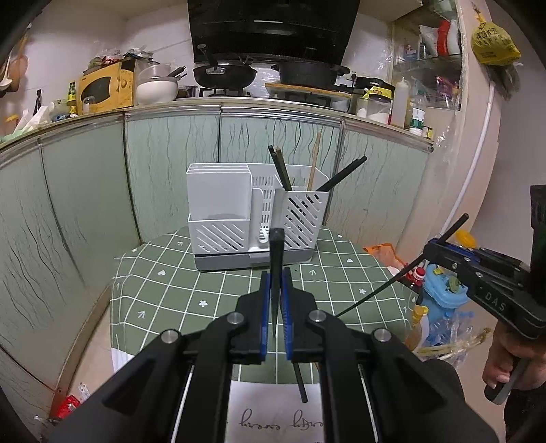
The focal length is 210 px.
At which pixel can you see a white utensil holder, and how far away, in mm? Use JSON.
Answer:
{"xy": [256, 218], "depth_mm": 354}

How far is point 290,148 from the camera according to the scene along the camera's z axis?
0.733 metres

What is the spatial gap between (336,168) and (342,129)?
0.153m

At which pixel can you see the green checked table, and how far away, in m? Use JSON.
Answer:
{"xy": [191, 292], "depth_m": 0.328}

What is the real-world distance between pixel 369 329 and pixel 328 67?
1023 mm

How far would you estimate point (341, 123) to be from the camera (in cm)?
67.2

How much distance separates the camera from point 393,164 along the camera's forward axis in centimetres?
73.1

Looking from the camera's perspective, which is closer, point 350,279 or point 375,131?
point 350,279

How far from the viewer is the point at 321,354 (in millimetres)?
61

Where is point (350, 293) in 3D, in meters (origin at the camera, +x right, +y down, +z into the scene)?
(0.146, 0.127, 0.367)

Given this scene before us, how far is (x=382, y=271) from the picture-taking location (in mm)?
423

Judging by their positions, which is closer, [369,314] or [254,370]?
[254,370]

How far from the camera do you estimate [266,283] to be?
10.6 cm

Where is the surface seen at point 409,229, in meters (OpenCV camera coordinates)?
(0.659, 0.015, 0.861)

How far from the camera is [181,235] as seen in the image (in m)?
0.463

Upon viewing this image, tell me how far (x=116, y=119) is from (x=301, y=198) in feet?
2.740

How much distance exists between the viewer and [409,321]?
32.4 cm

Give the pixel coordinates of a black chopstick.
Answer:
(275, 258)

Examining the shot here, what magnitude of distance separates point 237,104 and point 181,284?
62.7 centimetres

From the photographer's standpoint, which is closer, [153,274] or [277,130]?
[153,274]
